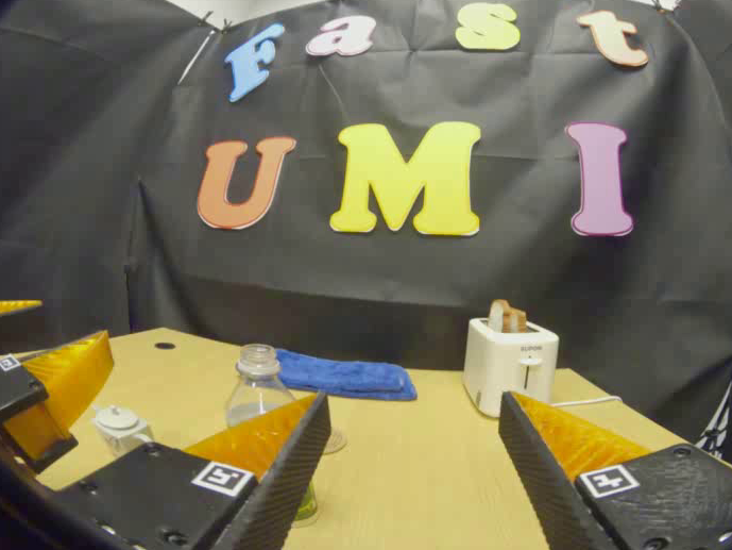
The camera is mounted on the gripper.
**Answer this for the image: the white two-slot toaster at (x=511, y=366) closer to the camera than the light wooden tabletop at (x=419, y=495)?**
No

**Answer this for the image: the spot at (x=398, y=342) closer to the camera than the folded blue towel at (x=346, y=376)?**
No

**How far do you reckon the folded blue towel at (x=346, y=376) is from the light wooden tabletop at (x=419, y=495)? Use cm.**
38.2 cm

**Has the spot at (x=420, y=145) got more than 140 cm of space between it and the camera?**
No

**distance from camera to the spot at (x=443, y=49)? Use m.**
0.784 m

